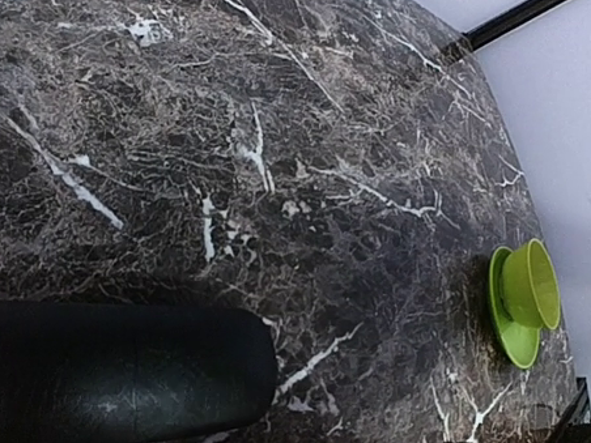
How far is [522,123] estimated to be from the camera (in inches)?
32.13

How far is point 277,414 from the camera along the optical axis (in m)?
0.248

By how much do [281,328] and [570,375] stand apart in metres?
0.639

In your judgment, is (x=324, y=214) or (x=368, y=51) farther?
(x=368, y=51)

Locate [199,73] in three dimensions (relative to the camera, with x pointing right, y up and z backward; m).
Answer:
(-0.065, 0.102, -0.293)

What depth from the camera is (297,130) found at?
343mm

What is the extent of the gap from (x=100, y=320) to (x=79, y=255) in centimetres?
5.3

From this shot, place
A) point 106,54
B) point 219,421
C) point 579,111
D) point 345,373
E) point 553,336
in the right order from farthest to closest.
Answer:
1. point 579,111
2. point 553,336
3. point 345,373
4. point 106,54
5. point 219,421

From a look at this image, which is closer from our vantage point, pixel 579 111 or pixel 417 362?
pixel 417 362

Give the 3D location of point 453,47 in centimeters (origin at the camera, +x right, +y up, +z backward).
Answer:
(27.6, 30.4, -71.4)

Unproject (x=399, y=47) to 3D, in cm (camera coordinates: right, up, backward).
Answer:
(13.5, 22.5, -54.2)

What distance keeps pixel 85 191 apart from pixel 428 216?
0.330 meters

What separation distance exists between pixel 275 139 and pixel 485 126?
1.604ft

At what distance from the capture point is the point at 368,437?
0.289 metres

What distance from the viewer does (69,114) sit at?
0.219 metres

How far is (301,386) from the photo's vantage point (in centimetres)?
26.6

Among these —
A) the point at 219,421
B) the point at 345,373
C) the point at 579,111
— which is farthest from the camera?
the point at 579,111

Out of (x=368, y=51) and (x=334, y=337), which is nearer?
(x=334, y=337)

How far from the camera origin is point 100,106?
0.766ft

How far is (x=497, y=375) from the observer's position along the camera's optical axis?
0.446 metres

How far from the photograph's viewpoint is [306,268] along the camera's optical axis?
0.302 m

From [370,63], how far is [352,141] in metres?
0.134

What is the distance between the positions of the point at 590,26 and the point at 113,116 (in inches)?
34.93
